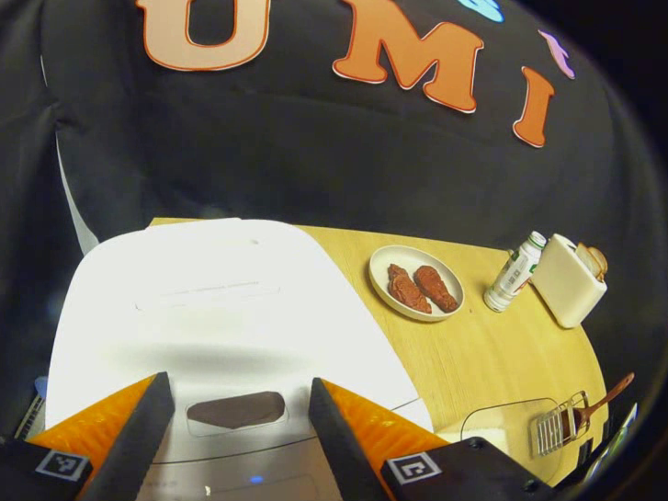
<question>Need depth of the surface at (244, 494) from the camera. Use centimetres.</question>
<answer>The depth is 9.3 centimetres.</answer>
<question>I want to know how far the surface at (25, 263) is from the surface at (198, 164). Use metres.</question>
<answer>Roughly 0.533 metres in a straight line.</answer>
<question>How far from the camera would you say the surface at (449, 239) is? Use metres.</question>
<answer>It's roughly 0.845 metres from the lens.</answer>
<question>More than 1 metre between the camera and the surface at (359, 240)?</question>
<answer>no</answer>
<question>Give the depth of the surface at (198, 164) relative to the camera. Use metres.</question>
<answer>Roughly 0.632 metres.</answer>
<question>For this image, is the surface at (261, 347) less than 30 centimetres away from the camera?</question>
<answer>yes</answer>
